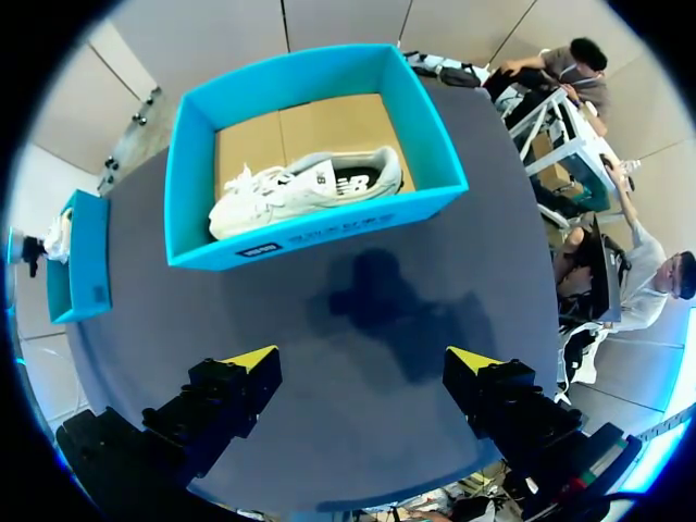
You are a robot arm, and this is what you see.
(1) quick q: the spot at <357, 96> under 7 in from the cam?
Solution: no
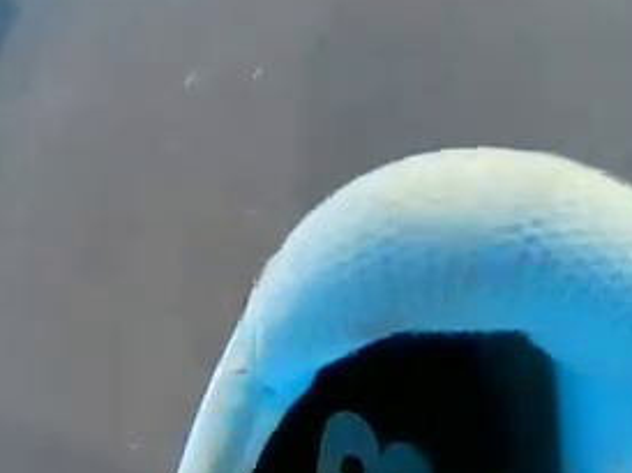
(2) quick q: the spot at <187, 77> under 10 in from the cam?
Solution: yes
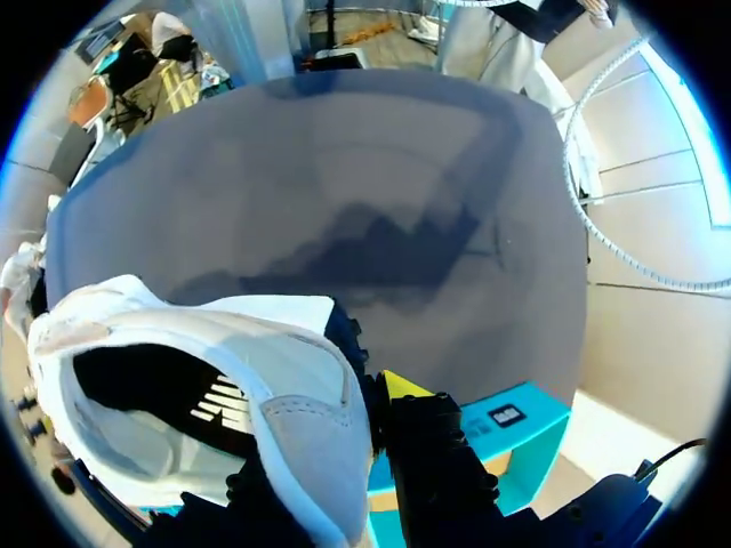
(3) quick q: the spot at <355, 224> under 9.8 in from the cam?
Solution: no
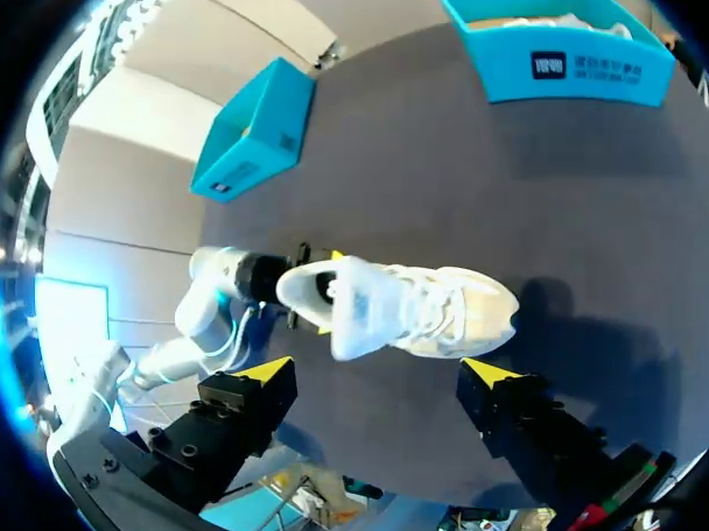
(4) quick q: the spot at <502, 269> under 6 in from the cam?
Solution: no
